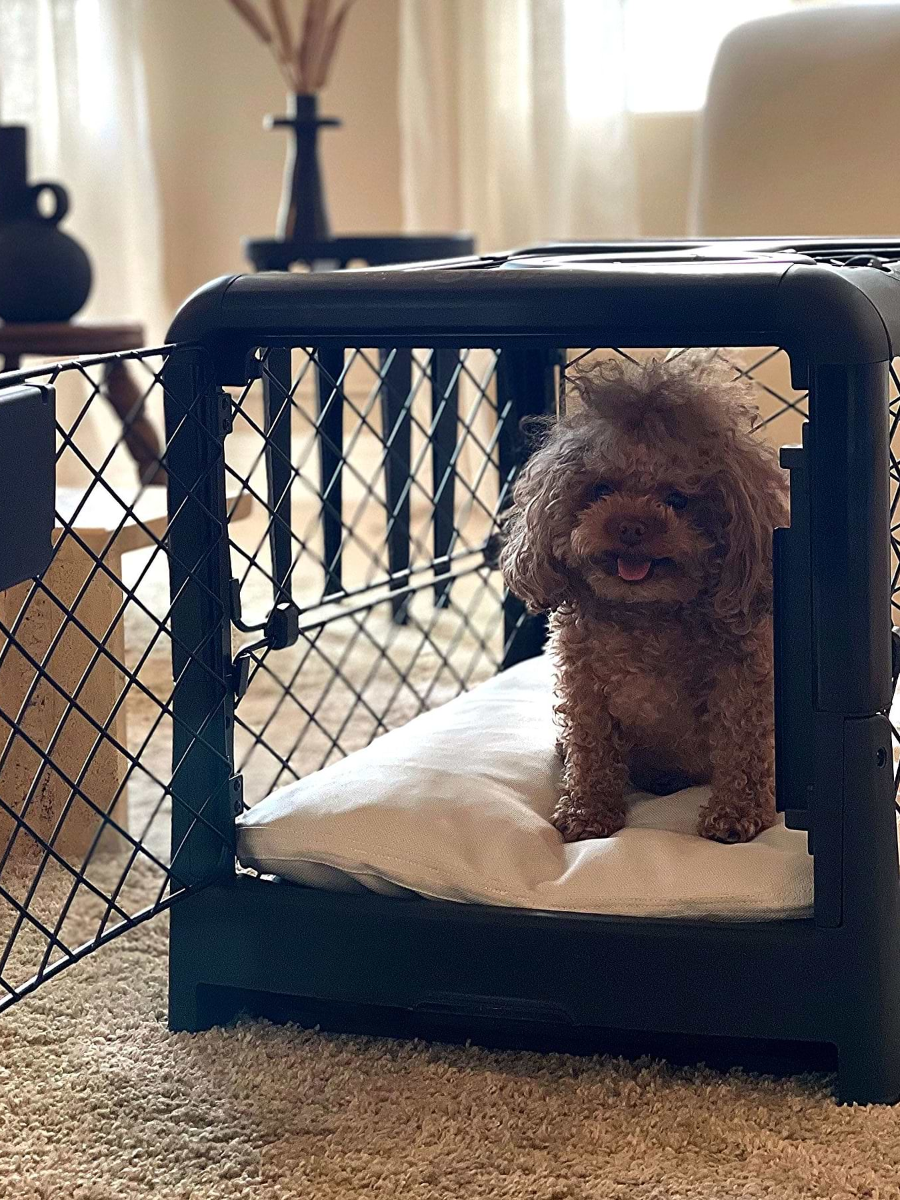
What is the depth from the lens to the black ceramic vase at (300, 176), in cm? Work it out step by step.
Edge pixels: (302, 93), (302, 240)
Real span across the line of sight ≈ 22.2 cm
Span in pixels = 240 − 93 = 147 px
Focal length ≈ 1790 px
Depth = focal length × real span ÷ span in pixels = 1790 × 22.2 ÷ 147 = 270.3 cm
